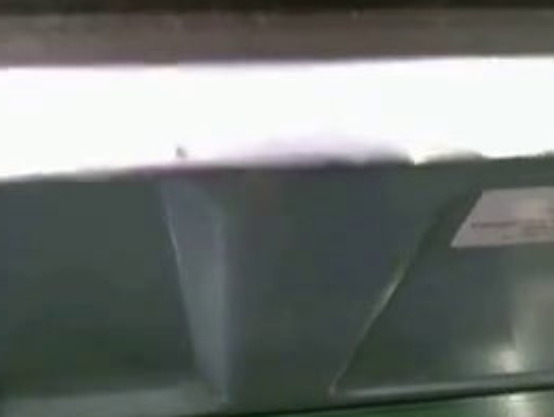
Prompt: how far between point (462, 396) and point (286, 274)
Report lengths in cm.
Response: Point (286, 274) lies at a distance from point (462, 396) of about 10.0 cm.

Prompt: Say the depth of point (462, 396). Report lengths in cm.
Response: The camera sees point (462, 396) at a depth of 18.8 cm.

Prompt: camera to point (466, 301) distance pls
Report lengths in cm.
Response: By my estimate, point (466, 301) is 12.1 cm from the camera.

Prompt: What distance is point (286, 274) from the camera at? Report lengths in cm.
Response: The depth of point (286, 274) is 10.5 cm.

